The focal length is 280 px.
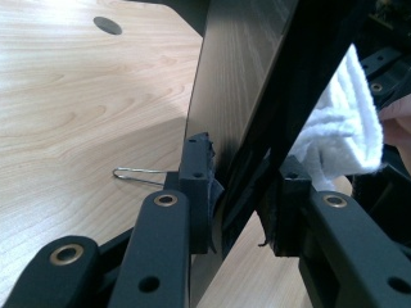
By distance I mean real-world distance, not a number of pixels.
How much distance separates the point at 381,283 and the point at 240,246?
0.944 feet

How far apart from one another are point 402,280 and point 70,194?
0.262 m

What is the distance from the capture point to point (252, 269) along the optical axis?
12.25 inches

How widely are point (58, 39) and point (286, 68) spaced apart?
0.418 metres

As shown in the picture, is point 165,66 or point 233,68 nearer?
point 233,68

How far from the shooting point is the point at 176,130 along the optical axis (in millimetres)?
395

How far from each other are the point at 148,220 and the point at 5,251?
0.200m

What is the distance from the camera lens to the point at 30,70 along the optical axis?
32.3 centimetres

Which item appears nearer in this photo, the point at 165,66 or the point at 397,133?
the point at 397,133

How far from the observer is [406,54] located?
145mm

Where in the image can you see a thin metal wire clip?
[136,174]

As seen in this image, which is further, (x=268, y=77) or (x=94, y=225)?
(x=94, y=225)

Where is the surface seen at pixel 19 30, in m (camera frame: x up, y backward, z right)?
(0.161, -0.357, -0.240)

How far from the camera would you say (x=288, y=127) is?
0.227 ft

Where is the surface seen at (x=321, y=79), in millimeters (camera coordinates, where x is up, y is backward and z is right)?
(16, -60, 25)

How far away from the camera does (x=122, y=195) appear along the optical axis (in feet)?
0.932

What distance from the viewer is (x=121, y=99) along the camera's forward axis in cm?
37.5

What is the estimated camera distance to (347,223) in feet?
0.213
